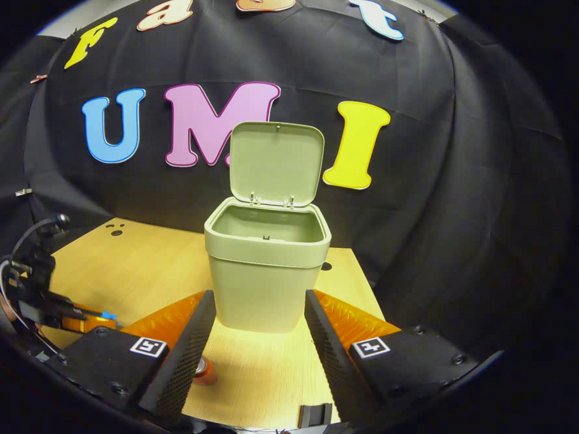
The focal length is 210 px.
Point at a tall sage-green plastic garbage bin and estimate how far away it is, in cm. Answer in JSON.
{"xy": [267, 232], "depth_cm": 51.6}
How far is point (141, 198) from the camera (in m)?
0.740
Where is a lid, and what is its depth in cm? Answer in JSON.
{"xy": [276, 147], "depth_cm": 41.5}
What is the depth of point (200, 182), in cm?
66.1
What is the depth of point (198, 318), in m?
0.102
